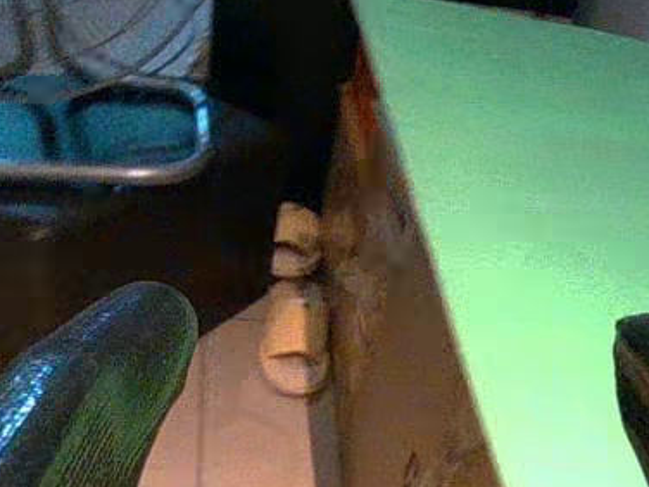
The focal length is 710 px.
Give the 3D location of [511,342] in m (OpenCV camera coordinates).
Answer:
(0.087, 0.046, 0.322)

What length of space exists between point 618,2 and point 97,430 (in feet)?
3.207

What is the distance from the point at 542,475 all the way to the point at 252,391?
2.205ft

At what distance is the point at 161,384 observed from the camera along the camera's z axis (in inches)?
3.59

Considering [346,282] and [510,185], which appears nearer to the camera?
[510,185]

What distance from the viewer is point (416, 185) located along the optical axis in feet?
1.313

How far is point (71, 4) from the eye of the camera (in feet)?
2.364

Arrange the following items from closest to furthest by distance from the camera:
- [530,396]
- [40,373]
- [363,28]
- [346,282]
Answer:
[40,373] → [530,396] → [363,28] → [346,282]

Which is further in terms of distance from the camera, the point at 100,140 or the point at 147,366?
the point at 100,140

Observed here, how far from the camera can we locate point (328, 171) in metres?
1.048

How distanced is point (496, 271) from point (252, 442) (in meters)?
0.579

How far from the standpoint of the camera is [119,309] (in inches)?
3.57

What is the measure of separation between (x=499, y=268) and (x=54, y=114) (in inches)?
24.14

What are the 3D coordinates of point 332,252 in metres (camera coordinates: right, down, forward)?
(0.012, 0.014, 0.947)

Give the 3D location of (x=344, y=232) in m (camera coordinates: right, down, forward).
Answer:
(0.026, -0.012, 0.878)

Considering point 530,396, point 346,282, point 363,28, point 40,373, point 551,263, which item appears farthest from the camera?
point 346,282

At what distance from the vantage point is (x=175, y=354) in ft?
0.317

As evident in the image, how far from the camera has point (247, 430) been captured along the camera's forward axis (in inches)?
34.24

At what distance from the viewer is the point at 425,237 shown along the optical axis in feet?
1.209

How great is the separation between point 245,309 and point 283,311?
3.20 inches

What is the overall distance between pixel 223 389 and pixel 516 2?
649 millimetres

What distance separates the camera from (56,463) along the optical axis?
0.211 feet
